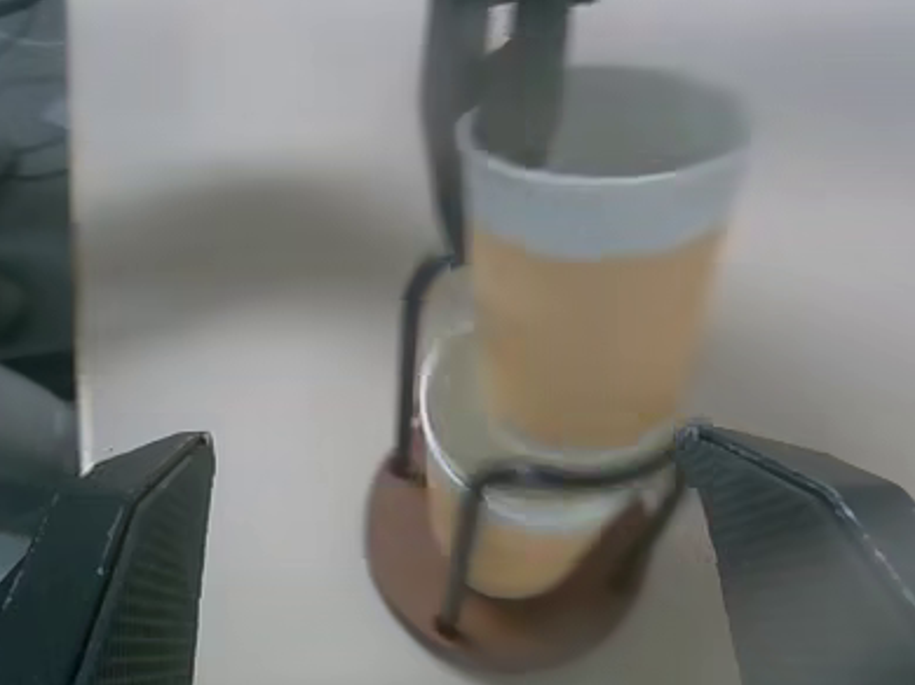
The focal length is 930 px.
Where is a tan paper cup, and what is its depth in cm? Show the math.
Pixel: (597, 245)
Opposite edges: (473, 271), (716, 252)
Size in the image = √((716 − 473)² + (271 − 252)²) = 244 px
True size ≈ 5.5 cm
Depth = focal length × true size / size in the image = 930 × 5.5 / 244 = 21.0 cm
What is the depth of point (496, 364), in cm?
23.8
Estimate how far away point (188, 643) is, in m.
0.088
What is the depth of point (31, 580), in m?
0.069
